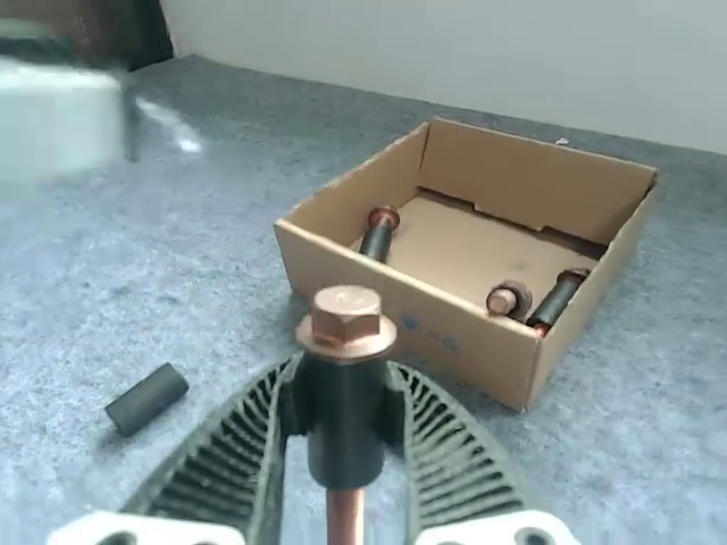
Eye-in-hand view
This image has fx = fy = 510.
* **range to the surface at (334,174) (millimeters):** 415
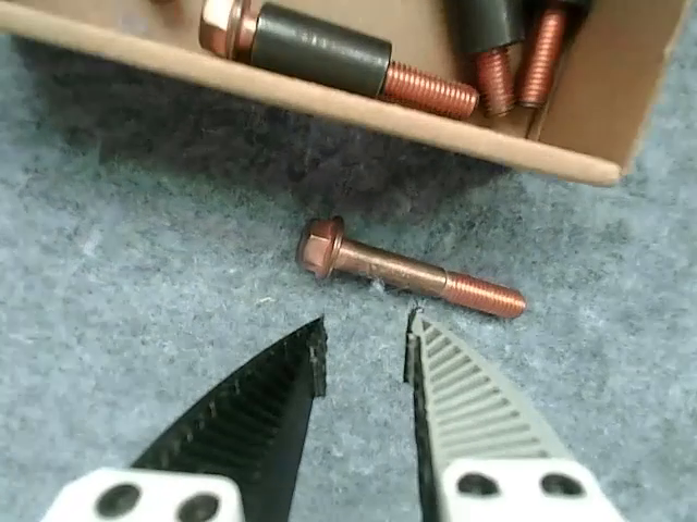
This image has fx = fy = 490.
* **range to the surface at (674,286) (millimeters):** 165
